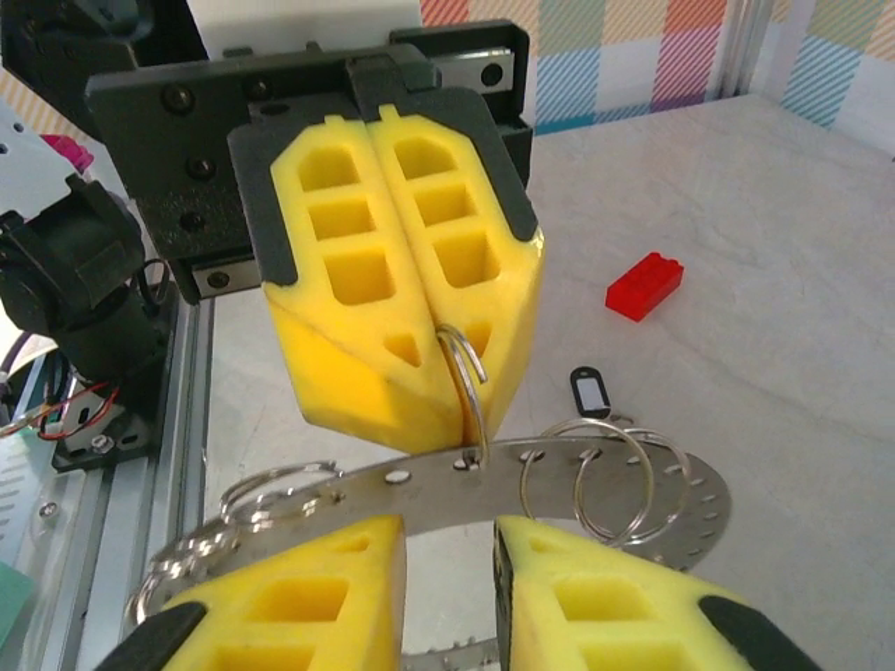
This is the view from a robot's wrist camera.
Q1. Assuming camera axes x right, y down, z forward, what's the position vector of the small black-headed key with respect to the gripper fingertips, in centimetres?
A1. 10.0, 0.2, 29.1

